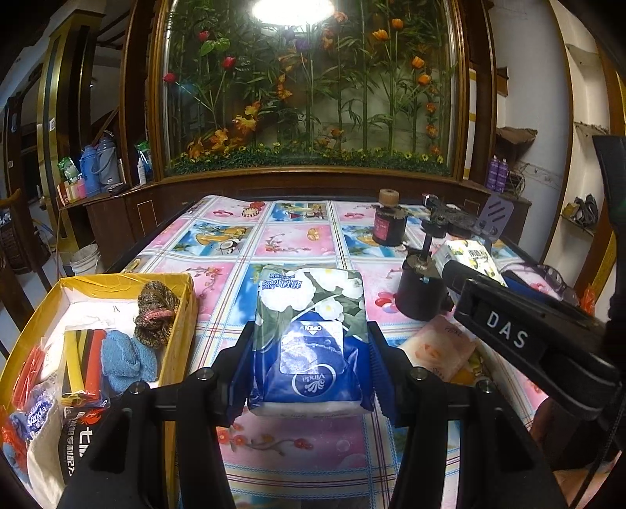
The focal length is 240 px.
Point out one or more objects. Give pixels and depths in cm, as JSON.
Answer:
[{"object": "rod", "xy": [426, 246], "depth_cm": 23.4}, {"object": "blue cloth", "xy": [127, 360], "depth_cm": 14.2}, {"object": "yellow box", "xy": [184, 313], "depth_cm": 20.6}, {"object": "blue floral tissue pack", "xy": [309, 337], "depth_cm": 10.2}]

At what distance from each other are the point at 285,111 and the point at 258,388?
4.388ft

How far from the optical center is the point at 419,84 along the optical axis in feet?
3.329

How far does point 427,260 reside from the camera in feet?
0.820

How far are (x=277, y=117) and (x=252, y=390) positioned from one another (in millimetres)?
1338

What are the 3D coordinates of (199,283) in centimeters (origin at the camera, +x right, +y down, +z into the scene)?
(-15.4, 2.7, 30.3)

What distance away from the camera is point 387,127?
1.182 metres

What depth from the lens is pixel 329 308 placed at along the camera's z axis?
0.111m

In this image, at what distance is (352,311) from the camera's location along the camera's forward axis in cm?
11.2

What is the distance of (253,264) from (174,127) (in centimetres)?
133.4

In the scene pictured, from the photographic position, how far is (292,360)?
0.096 metres

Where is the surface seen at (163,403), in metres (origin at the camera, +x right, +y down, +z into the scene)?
(-0.052, 0.049, 0.062)

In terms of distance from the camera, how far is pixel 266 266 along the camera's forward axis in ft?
1.134

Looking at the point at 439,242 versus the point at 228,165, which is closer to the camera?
the point at 439,242

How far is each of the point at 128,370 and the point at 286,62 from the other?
4.571 feet

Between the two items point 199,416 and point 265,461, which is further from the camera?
point 265,461

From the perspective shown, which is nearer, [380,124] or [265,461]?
[265,461]

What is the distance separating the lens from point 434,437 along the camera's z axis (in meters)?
0.046
